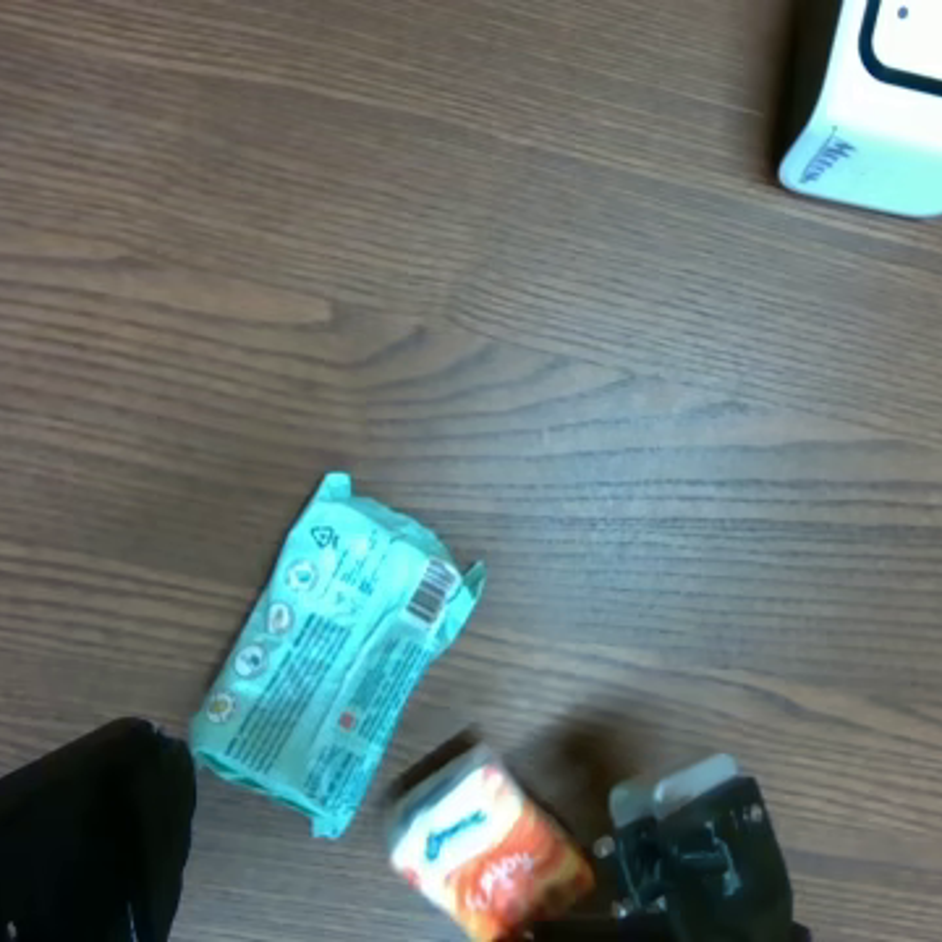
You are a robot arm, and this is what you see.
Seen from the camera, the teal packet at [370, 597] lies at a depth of 13.1 in.
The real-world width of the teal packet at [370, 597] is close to 2.7 in.
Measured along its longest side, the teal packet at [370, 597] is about 4.5 in.
